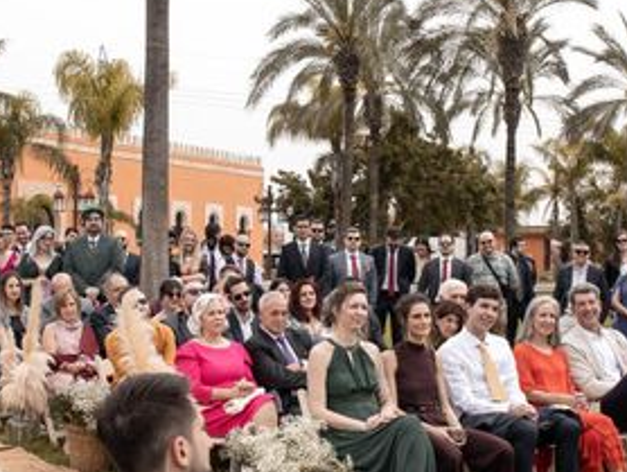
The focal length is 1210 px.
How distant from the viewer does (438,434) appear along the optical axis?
7325 mm

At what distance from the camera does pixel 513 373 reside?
26.4 ft

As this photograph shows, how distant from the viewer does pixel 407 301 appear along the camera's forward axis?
25.2 feet

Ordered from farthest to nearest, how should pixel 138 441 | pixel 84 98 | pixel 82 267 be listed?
pixel 84 98 → pixel 82 267 → pixel 138 441

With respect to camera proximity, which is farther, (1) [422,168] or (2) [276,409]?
(1) [422,168]

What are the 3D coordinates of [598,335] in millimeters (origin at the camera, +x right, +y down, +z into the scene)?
(2058, 716, 8667)

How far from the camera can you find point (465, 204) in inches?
1651

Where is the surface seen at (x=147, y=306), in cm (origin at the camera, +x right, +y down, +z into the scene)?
(-142, 60, 1036)

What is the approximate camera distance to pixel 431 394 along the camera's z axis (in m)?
7.71

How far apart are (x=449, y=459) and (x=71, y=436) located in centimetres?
320

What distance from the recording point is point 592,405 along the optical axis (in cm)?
843

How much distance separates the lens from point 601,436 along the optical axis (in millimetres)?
7844

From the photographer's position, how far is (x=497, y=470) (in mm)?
7603

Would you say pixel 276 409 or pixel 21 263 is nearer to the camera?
pixel 276 409

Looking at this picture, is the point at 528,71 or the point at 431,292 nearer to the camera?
the point at 431,292

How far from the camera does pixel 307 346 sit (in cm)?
901

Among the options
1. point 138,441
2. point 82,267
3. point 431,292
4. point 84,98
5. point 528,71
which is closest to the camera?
point 138,441

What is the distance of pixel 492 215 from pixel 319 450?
38386 mm

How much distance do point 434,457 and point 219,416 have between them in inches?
65.6

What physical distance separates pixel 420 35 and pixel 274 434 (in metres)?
21.0

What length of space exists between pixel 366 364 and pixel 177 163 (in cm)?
4933

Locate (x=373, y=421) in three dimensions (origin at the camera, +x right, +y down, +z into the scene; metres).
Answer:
(0.36, 1.11, 7.24)

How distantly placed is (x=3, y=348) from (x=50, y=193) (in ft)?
137
